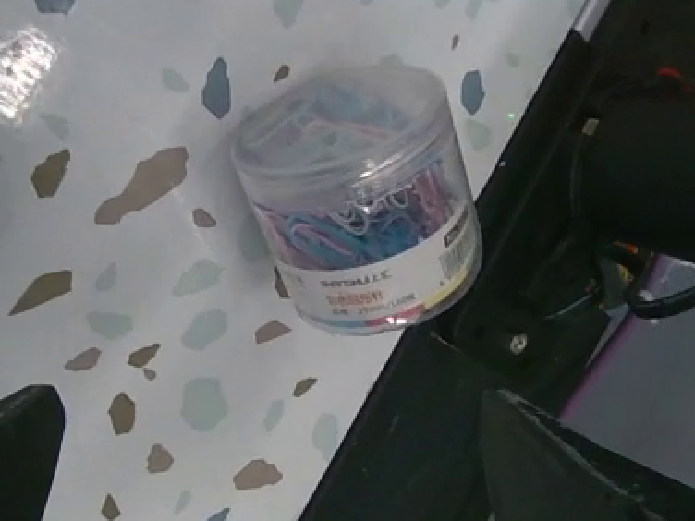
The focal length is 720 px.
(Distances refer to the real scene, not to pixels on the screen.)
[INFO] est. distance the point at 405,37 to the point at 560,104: 8.5 cm.
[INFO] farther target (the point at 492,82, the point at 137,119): The point at 492,82.
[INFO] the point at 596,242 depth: 30.5 cm.
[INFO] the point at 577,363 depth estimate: 35.5 cm.
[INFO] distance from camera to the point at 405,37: 23.8 cm.
